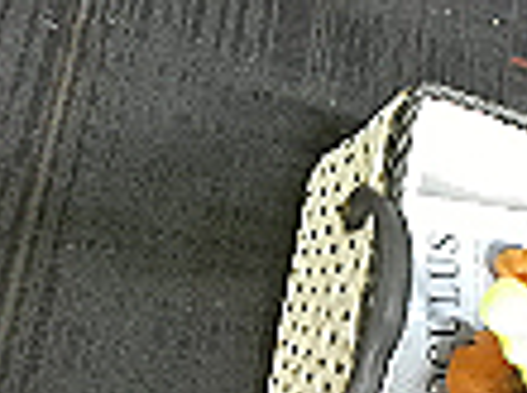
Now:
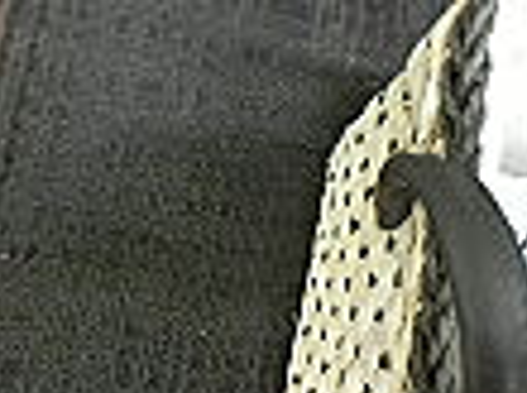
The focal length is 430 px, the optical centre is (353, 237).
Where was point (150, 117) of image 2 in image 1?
[182, 142]
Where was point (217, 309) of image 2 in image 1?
[230, 288]
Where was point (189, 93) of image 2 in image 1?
[210, 124]
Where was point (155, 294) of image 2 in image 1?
[184, 277]
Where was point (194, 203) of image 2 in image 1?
[214, 208]
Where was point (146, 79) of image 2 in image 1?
[179, 112]
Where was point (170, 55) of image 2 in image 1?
[197, 94]
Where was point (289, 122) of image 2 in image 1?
[285, 147]
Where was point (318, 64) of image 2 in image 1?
[307, 104]
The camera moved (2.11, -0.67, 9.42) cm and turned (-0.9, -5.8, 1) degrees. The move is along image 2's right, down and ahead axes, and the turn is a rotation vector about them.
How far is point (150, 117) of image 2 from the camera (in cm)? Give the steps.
In image 1: (182, 142)
Lens distortion: small
Corrected for the turn = (182, 142) rotated by (0.9, 5.8, -1) degrees = (229, 141)
Disparity in x = 229 - 150 = 79 px
Pixels from centre = 229 - 353 = -124 px
Depth = (focal length * move right - pixels from centre * move ahead) / disparity = (430 * 2.11 - (-124) * 9.42) / 79 = (907.3 - (-1168.08)) / 79 = 2075.38 / 79 = 26.3 cm
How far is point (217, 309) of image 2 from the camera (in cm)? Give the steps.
In image 1: (230, 288)
Lens distortion: small
Corrected for the turn = (230, 288) rotated by (0.9, 5.8, -1) degrees = (277, 282)
Disparity in x = 277 - 217 = 60 px
Pixels from centre = 277 - 353 = -76 px
Depth = (focal length * move right - pixels from centre * move ahead) / disparity = (430 * 2.11 - (-76) * 9.42) / 60 = (907.3 - (-715.92)) / 60 = 1623.22 / 60 = 27.1 cm
